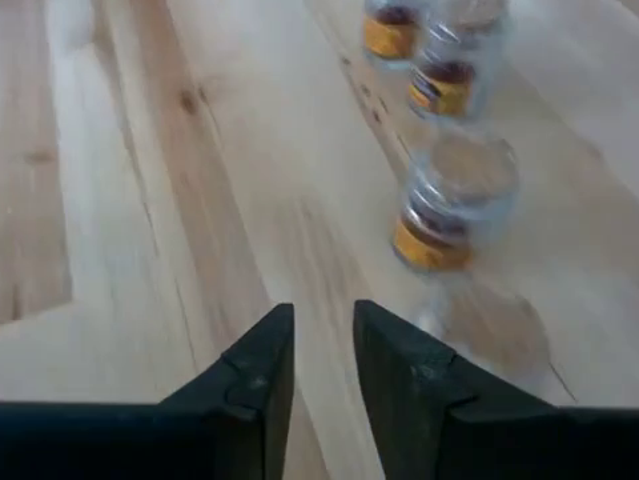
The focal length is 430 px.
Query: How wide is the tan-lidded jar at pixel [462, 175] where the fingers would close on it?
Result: Probably around 3.6 cm.
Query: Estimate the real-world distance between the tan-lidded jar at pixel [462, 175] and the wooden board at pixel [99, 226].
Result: Around 17.4 cm.
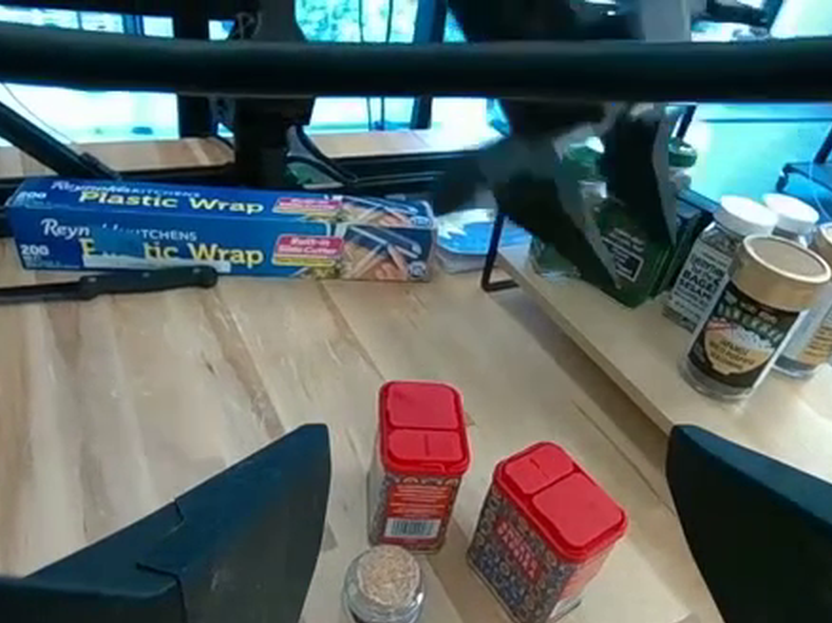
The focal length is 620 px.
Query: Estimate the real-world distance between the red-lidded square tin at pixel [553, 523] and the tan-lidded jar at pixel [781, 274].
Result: Around 22.6 cm.
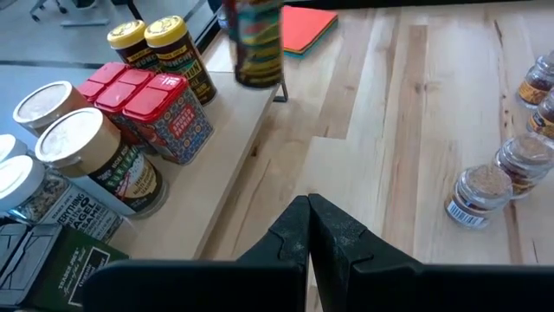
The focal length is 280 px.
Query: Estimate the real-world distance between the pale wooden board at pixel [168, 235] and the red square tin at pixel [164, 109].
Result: Around 12.6 cm.
